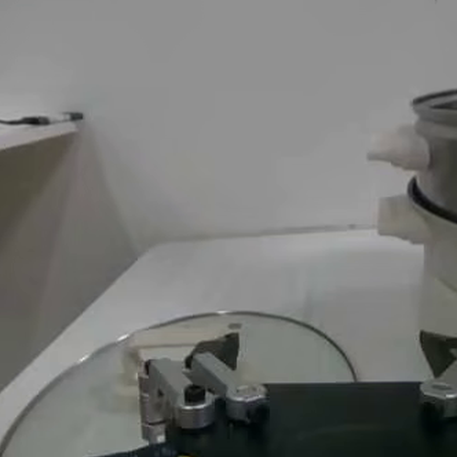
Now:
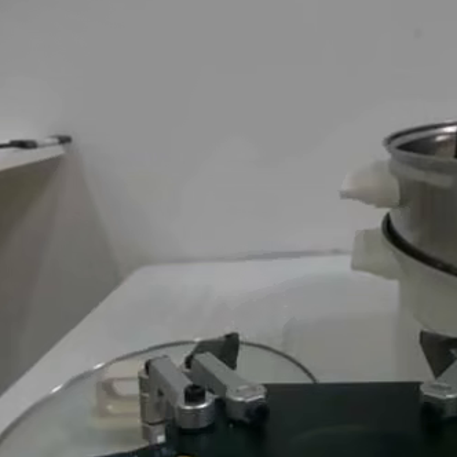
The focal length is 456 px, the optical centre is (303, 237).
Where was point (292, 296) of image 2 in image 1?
[310, 268]
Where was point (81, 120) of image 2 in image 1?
[93, 96]
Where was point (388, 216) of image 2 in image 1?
[414, 181]
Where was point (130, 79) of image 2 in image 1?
[140, 51]
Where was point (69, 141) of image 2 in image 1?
[81, 117]
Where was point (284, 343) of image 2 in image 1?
[306, 312]
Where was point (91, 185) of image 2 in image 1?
[104, 161]
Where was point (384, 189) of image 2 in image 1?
[413, 151]
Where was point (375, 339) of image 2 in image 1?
[396, 308]
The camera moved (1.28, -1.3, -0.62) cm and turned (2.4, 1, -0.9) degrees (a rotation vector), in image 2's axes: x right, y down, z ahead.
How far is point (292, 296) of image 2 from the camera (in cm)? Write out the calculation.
Same point in image 1: (310, 268)
Lens distortion: small
With the camera's turn undone = (310, 268) rotated by (-2.4, -1, 0.9) degrees = (301, 287)
Parallax in x = 301 - 292 = 9 px, too small to triangulate
Depth by eye ≈ 62.1 cm
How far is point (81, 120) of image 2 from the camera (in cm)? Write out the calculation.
Same point in image 1: (93, 96)
Lens distortion: small
With the camera's turn undone = (93, 96) rotated by (-2.4, -1, 0.9) degrees = (88, 112)
Parallax in y = 112 - 120 = -8 px, too small to triangulate
Depth by eye ≈ 72.8 cm
